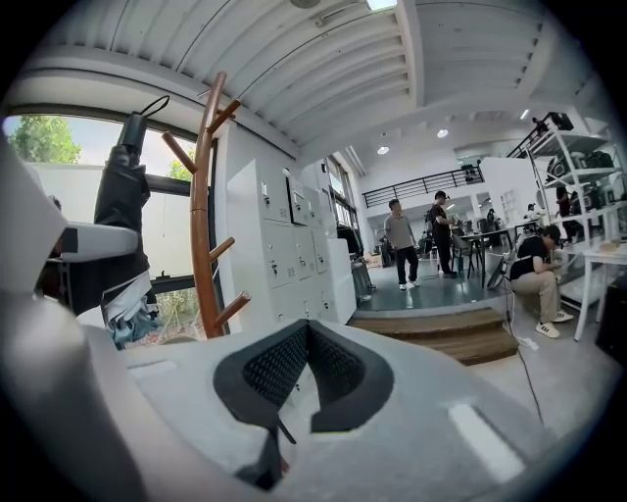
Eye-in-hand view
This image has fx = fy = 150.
* **farther one between point (304, 202) and point (222, 321):** point (304, 202)
* **closer to viewer point (366, 213) vs point (402, 322):** point (402, 322)
* **lens-to-point (376, 316) distance (meters):** 1.7
* **point (361, 287) z-depth (meters):** 2.3
* **distance camera to point (390, 273) (meters):** 3.7
